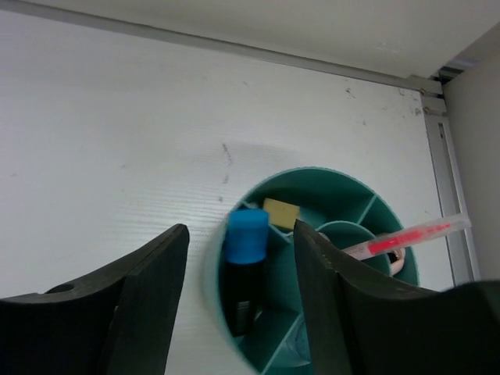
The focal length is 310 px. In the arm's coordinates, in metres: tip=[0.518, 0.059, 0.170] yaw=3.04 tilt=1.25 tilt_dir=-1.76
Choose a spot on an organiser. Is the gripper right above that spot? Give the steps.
Organiser: at (312, 173)
Going straight down, the gripper lands at: (223, 247)
Error right in the image ≈ 0.066 m
Error up in the image ≈ 0.057 m
Image right, in the arm's axes = (cos(yaw), sin(yaw)) = (cos(3.04), sin(3.04)) = (-0.995, 0.101)
Image up, in the arm's axes = (-sin(yaw), cos(yaw)) = (-0.101, -0.995)
Move = error right × image right + error up × image up = 0.066 × (-0.995, 0.101) + 0.057 × (-0.101, -0.995) = (-0.071, -0.050) m
Goal = tip + move = (0.518, 0.059) + (-0.071, -0.050) = (0.447, 0.009) m
Distance to move = √((-0.071)² + (-0.050)²) = 0.087 m
Lined up (within 0.02 m)? 0.087 ≥ 0.02, so no
